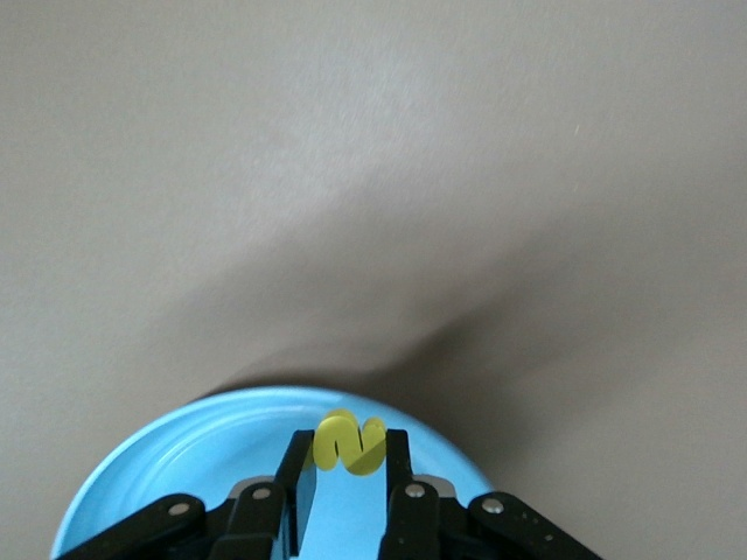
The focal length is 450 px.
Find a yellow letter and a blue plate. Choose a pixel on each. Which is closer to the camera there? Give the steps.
Yellow letter: at (348, 441), depth ≈ 15.0 cm
Blue plate: at (175, 467), depth ≈ 19.5 cm
Depths: 15.0 < 19.5
Closer: yellow letter
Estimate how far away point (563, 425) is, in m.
0.202
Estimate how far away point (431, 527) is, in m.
0.097
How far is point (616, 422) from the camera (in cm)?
20.2
